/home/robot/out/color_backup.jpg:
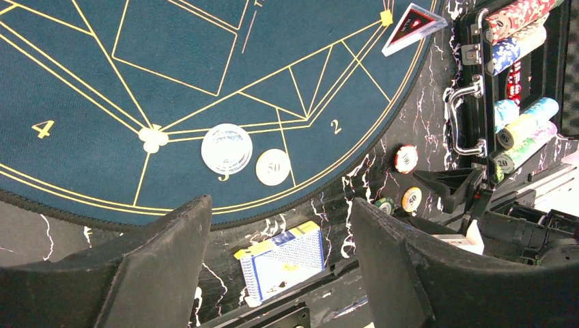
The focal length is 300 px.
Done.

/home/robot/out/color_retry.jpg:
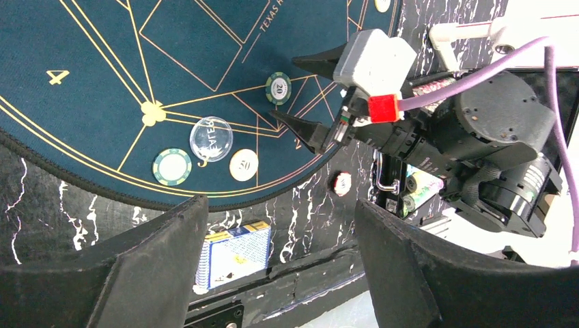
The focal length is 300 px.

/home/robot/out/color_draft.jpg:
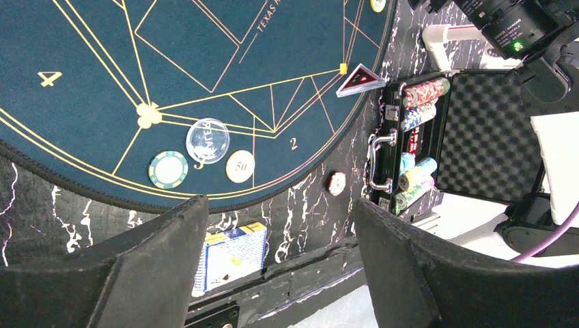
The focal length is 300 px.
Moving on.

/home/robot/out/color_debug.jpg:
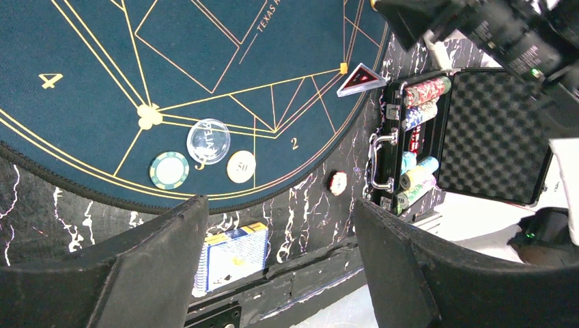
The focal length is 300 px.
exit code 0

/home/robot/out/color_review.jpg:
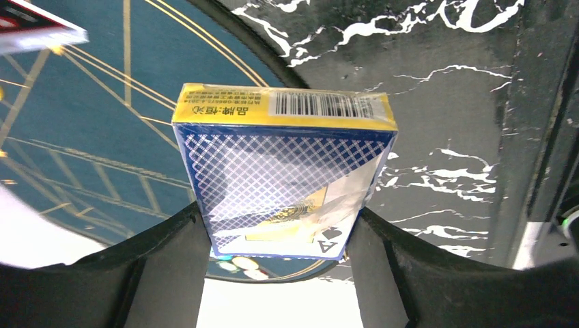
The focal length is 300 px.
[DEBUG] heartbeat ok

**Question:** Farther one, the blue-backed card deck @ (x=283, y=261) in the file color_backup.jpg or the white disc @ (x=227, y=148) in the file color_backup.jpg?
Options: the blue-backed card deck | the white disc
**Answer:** the blue-backed card deck

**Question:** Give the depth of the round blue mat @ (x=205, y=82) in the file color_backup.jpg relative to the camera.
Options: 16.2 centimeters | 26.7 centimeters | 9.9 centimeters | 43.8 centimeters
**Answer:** 26.7 centimeters

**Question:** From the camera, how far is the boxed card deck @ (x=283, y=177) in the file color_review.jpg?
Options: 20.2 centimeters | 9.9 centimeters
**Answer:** 9.9 centimeters

